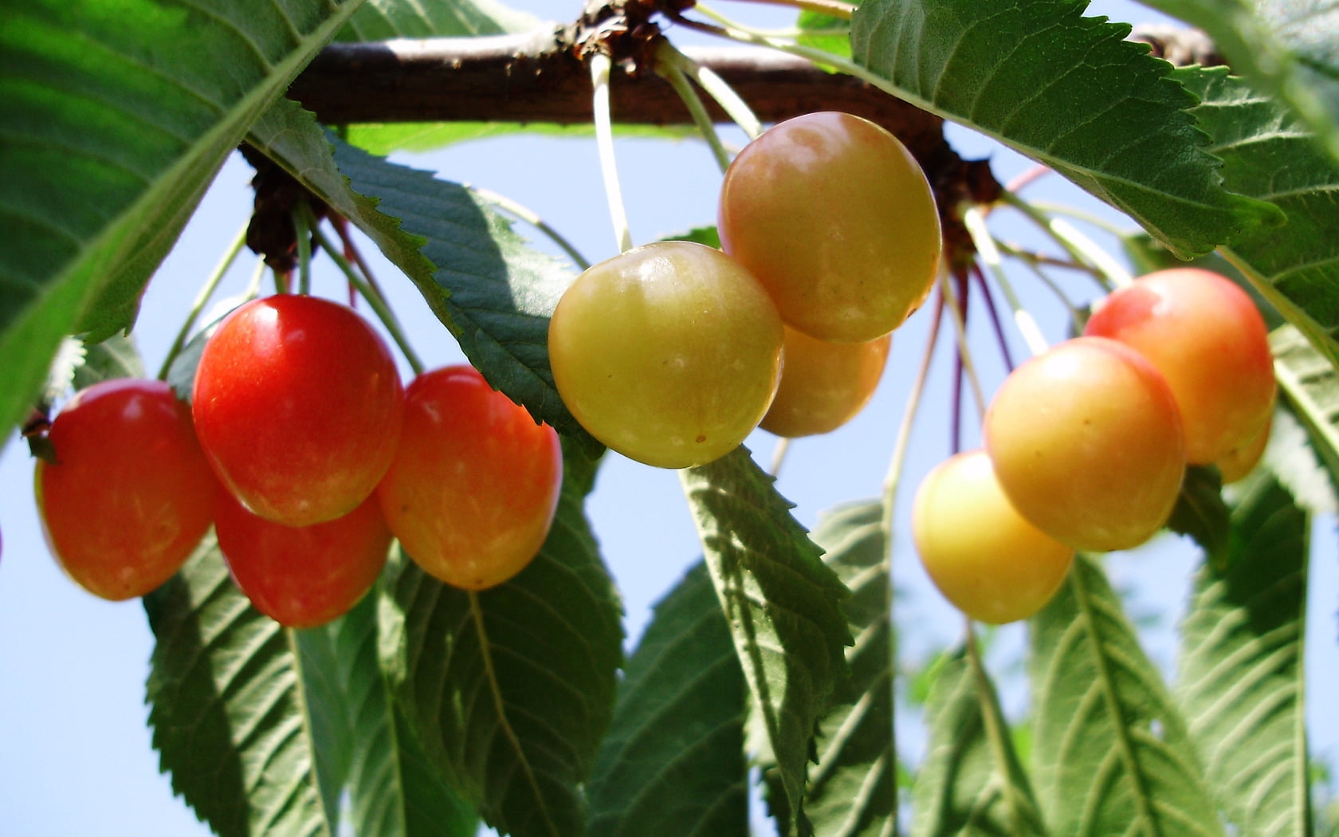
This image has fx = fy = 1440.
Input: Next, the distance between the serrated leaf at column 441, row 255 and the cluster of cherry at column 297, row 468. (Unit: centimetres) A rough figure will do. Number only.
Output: 2
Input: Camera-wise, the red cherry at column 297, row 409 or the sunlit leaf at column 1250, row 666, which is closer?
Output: red cherry
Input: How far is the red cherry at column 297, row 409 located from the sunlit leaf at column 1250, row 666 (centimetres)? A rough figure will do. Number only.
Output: 13
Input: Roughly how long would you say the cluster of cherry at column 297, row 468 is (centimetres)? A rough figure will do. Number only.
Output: 5
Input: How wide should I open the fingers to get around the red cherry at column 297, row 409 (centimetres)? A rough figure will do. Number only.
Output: 2
